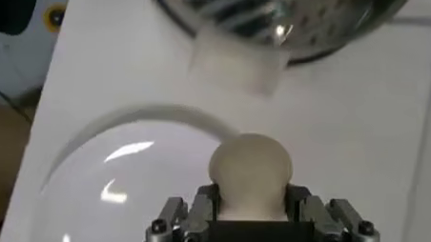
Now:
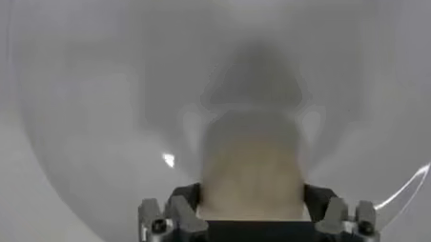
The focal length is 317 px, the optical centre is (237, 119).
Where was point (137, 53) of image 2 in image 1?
[101, 214]
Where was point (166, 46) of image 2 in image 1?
[117, 213]
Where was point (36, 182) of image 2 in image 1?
out of view
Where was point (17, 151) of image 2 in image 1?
out of view
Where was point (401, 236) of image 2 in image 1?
out of view
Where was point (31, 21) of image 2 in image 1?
[50, 195]
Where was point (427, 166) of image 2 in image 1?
out of view
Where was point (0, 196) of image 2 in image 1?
out of view
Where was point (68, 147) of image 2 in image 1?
out of view
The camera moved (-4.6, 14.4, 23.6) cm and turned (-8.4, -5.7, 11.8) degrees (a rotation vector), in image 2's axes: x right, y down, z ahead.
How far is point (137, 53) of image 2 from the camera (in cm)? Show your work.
Match in image 1: (101, 214)
Lens distortion: small
With the camera's turn undone = (101, 214) rotated by (8.4, 5.7, -11.8) degrees = (157, 184)
Shift in y = 184 - 53 = 131 px
Pixels from centre = 184 - 119 = 65 px
Depth = (focal length · move down - pixels from centre · move ahead) / shift = (317 · 14.4 - 65 · 23.6) / 131 = (4564.8 - 1534) / 131 = 3030.8 / 131 = 23.1 cm
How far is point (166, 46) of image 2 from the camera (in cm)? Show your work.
Match in image 1: (117, 213)
Lens distortion: small
With the camera's turn undone = (117, 213) rotated by (8.4, 5.7, -11.8) degrees = (171, 180)
Shift in y = 180 - 46 = 134 px
Pixels from centre = 180 - 119 = 61 px
Depth = (focal length · move down - pixels from centre · move ahead) / shift = (317 · 14.4 - 61 · 23.6) / 134 = (4564.8 - 1439.6) / 134 = 3125.2 / 134 = 23.3 cm
